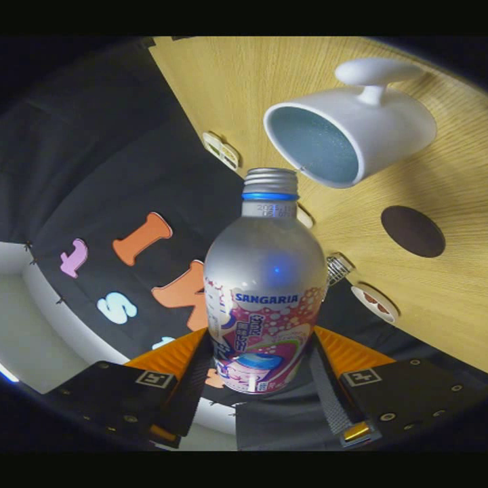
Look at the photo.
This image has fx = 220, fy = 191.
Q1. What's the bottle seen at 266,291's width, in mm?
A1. Just about 59 millimeters.

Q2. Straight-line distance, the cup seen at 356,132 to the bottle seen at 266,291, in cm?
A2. ~9.0 centimeters

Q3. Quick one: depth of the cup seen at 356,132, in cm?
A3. I'd say 7.6 centimeters.

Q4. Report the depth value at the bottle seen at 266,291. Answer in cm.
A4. The bottle seen at 266,291 sits about 9.1 centimeters away.

